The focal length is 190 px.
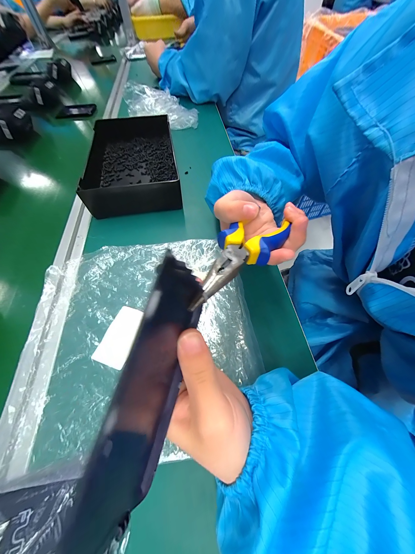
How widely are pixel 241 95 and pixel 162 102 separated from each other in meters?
0.290

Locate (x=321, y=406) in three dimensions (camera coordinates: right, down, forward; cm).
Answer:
(9.2, 10.4, 15.3)

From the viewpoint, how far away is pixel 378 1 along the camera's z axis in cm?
150.9

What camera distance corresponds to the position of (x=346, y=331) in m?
0.291

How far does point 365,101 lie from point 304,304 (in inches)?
11.00

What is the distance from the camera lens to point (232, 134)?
0.713 m

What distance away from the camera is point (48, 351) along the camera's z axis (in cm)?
22.6

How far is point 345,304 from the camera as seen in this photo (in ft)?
0.973

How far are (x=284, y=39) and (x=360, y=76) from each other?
0.651m

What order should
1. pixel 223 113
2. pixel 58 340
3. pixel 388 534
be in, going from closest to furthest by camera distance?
pixel 388 534
pixel 58 340
pixel 223 113

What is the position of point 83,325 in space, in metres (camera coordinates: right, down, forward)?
(-0.158, 0.062, 0.242)

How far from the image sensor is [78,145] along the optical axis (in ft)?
2.297

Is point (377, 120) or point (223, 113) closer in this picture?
point (377, 120)

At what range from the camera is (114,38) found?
108.5 centimetres

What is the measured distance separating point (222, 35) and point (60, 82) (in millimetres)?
683

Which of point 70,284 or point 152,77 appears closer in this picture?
point 70,284

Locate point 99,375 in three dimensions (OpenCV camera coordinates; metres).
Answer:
(-0.122, 0.110, 0.214)

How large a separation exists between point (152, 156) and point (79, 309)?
0.356 m

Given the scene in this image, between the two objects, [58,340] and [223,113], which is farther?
[223,113]

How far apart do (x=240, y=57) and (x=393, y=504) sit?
824 millimetres

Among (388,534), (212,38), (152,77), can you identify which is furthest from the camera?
(152,77)

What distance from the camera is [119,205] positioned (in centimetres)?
32.6

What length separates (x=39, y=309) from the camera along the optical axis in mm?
255
